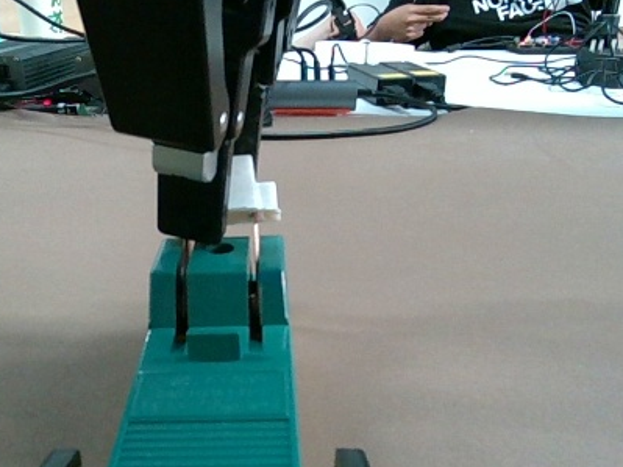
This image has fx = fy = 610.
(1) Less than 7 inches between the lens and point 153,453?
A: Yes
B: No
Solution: A
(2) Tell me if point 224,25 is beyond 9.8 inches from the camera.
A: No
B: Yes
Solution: A
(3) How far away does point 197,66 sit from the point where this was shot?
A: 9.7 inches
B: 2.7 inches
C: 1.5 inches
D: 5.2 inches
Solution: D
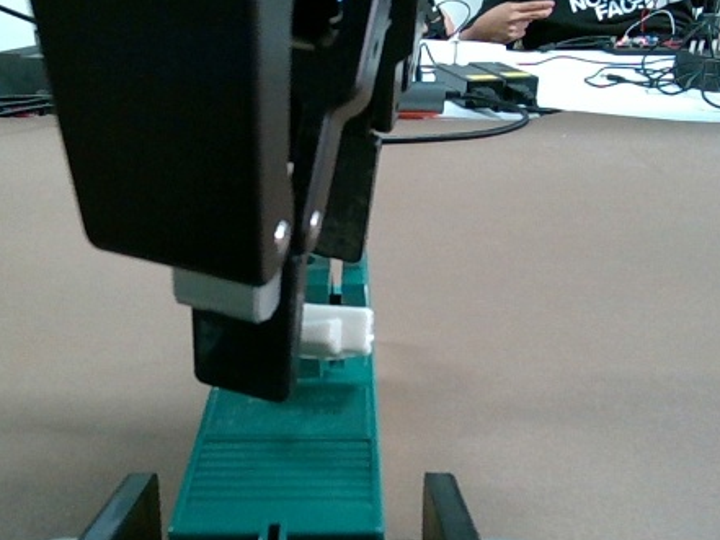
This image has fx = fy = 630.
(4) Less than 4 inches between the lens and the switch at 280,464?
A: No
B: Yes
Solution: A
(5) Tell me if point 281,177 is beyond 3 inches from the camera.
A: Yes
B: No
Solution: A
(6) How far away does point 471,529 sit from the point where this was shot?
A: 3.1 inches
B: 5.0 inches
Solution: B
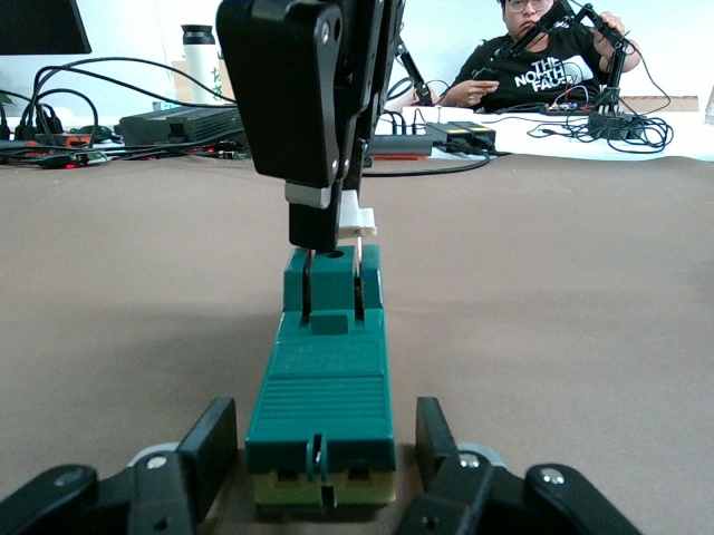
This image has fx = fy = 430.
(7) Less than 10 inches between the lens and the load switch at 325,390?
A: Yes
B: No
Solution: A
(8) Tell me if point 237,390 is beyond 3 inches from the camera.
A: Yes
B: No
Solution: A
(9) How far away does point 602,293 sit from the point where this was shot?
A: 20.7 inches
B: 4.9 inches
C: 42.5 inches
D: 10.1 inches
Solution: D
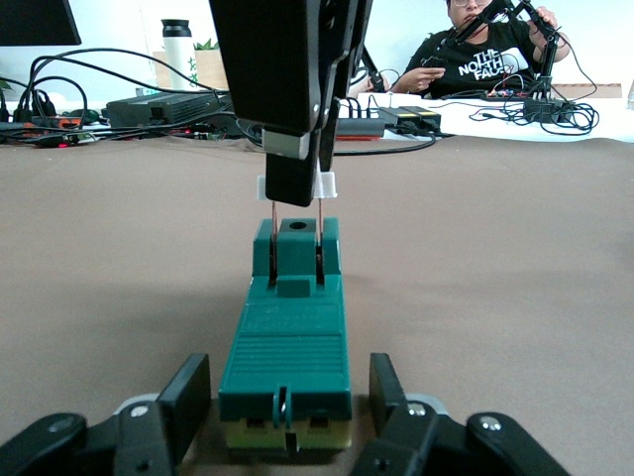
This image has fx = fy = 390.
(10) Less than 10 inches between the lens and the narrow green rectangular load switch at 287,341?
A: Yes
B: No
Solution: A
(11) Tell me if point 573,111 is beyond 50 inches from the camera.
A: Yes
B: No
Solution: B
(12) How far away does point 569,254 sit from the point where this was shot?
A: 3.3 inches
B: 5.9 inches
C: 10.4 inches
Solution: C
